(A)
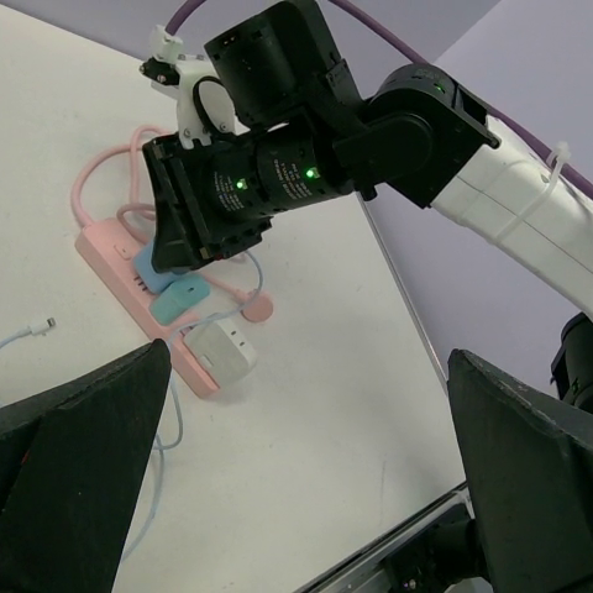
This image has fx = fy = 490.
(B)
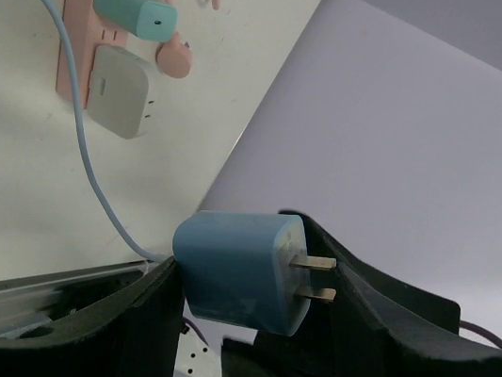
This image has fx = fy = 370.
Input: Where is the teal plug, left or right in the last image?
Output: Left
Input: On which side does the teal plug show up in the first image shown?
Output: Left
